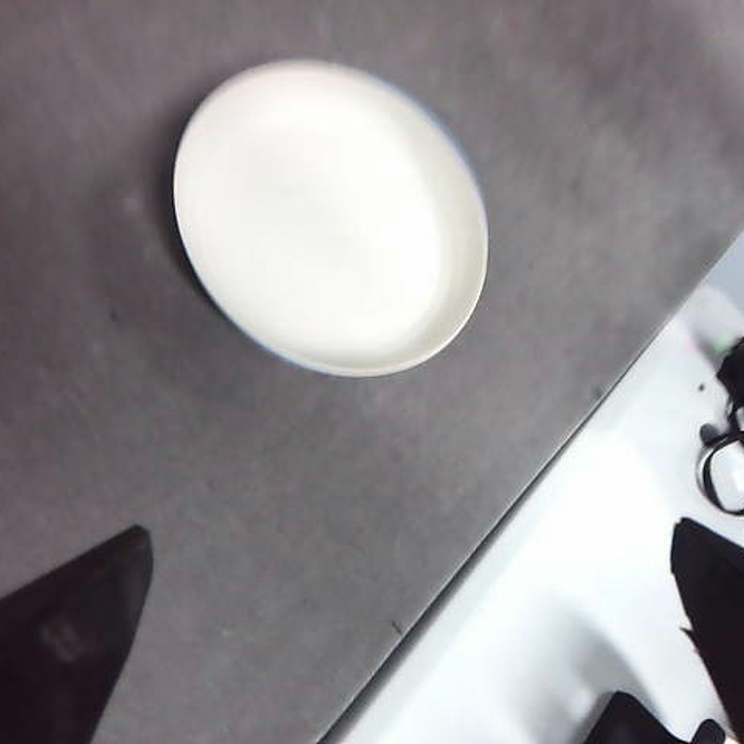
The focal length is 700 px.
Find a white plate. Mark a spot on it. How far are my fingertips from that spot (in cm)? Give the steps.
Where the fingertips would meet: pixel (420, 541), depth ≈ 12.3 cm
White plate: pixel (332, 216), depth ≈ 46.2 cm
Ahead = object depth - fingertip depth = 46.2 - 12.3 = 33.9 cm
Right of the fingertips ≈ -5.5 cm
Down from the fingertips ≈ -13.3 cm
Total distance = √(ahead² + right² + down²) = √(33.9² + (-5.5)² + (-13.3)²) = 36.8 cm
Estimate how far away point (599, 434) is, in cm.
51.1
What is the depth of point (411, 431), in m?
0.461
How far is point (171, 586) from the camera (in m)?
0.388
